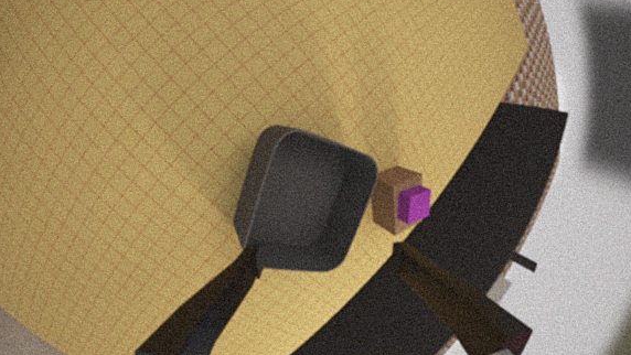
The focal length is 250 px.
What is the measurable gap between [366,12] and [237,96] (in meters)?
0.218

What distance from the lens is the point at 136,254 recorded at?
9.84 inches

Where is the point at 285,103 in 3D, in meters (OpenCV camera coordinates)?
(-0.036, -0.089, 0.290)

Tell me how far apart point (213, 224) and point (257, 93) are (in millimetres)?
165

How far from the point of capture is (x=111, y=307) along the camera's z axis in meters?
0.242

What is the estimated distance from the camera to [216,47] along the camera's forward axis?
9.39 inches

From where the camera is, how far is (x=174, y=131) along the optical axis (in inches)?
9.57

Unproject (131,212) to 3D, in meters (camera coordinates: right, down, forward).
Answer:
(-0.214, 0.039, 0.239)

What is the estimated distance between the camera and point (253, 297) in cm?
34.0

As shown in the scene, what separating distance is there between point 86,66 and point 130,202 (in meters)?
0.165

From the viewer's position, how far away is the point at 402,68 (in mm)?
352

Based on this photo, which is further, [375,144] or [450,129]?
[450,129]

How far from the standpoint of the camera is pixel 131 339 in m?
0.263

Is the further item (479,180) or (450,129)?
(479,180)

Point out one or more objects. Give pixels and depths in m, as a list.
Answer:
- bin (303, 200): 0.332 m
- box (389, 197): 0.340 m
- block (414, 204): 0.319 m

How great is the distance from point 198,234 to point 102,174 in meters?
0.139

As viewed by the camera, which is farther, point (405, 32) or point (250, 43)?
point (405, 32)

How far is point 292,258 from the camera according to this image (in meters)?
0.300
